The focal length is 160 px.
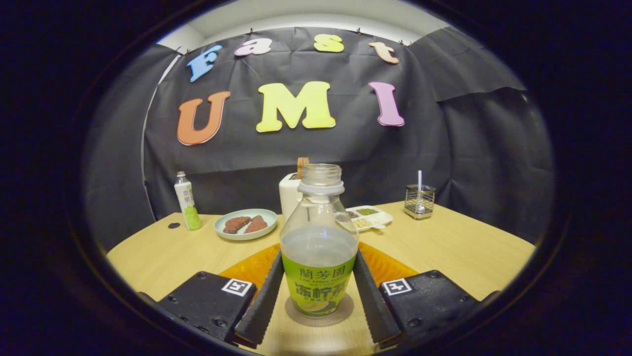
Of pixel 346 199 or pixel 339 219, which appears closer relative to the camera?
pixel 339 219

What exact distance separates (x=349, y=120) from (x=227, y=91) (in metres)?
0.595

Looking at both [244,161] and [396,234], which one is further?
[244,161]

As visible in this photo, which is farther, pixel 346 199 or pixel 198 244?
pixel 346 199

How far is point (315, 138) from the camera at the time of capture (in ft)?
2.001

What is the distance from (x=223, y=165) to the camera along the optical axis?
55.9cm

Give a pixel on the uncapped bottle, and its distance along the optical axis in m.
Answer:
(319, 247), 0.095 m

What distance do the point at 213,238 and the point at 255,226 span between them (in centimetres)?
13.6

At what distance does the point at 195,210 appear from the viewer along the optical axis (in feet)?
1.226

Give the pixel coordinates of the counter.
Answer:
(459, 247)

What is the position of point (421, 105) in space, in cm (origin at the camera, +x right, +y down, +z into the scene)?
(56.5, -49.0, 65.4)

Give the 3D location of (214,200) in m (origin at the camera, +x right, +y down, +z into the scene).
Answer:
(-0.453, 0.096, 0.563)

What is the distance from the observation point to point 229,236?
0.319 metres

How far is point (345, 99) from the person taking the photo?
23.98 inches

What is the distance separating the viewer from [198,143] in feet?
1.734

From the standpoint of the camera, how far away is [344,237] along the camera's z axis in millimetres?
103

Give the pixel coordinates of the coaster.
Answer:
(345, 309)

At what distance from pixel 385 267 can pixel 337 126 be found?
2.035 ft

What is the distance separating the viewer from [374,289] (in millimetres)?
64

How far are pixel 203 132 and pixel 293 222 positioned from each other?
0.709m
